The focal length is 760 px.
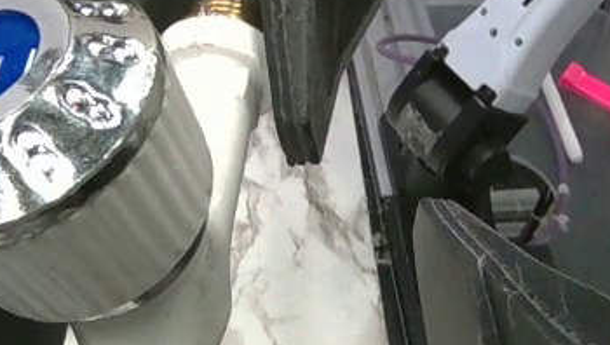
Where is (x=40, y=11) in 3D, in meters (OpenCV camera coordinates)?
(-0.032, -0.019, 0.089)

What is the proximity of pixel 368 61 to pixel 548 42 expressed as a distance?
271mm

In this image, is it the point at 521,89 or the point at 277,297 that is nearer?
the point at 521,89

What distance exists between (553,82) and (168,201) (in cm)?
68.5

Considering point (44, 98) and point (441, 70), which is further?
point (441, 70)

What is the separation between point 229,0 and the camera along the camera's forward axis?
0.16 meters

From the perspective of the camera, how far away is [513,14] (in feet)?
1.61

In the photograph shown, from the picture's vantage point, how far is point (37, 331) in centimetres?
12.0

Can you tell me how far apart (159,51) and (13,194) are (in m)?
0.02

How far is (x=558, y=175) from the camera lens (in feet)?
2.18

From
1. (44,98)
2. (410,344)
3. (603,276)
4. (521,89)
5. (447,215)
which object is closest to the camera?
(44,98)

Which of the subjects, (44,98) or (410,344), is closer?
(44,98)

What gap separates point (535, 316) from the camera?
0.09 meters

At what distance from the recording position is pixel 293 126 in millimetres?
151

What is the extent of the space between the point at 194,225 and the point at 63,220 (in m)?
0.02

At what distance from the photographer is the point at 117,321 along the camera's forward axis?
0.11 meters

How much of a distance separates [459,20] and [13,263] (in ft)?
2.47

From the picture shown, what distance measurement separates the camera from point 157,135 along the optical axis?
84 mm

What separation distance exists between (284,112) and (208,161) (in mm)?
49

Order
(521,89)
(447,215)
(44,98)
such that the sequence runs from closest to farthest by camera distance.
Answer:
(44,98) < (447,215) < (521,89)

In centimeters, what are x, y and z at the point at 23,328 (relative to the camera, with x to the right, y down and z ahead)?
(-4.2, 2.3, 11.4)

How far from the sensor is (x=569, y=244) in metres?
0.62

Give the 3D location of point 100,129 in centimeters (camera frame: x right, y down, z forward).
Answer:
(-2.2, -0.5, 8.1)
